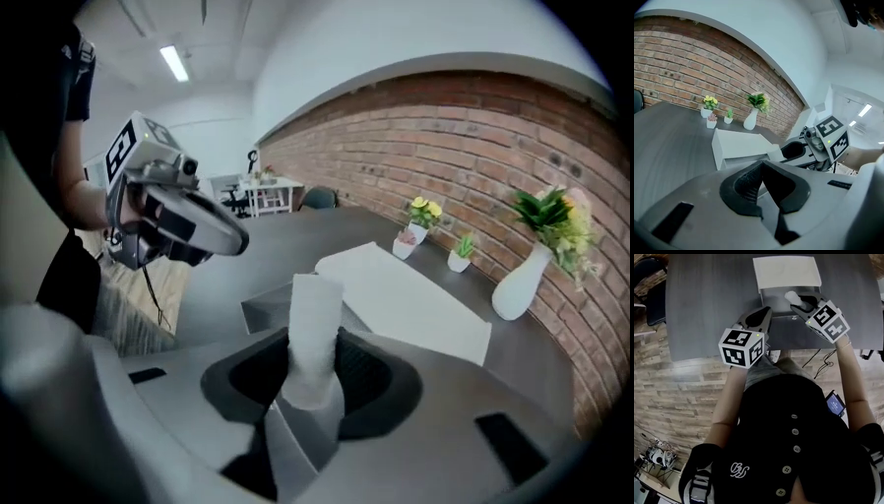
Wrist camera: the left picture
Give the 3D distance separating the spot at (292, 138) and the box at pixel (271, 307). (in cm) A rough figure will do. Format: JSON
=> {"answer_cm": 174}
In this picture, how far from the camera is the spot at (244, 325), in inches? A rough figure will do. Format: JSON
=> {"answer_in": 8}
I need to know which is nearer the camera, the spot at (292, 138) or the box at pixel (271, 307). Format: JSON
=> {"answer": "box at pixel (271, 307)"}
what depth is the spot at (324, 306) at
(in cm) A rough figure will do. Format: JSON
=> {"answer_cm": 9}
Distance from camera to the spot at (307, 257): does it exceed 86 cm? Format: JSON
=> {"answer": false}
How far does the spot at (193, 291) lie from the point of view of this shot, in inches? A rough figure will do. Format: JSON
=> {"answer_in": 10}
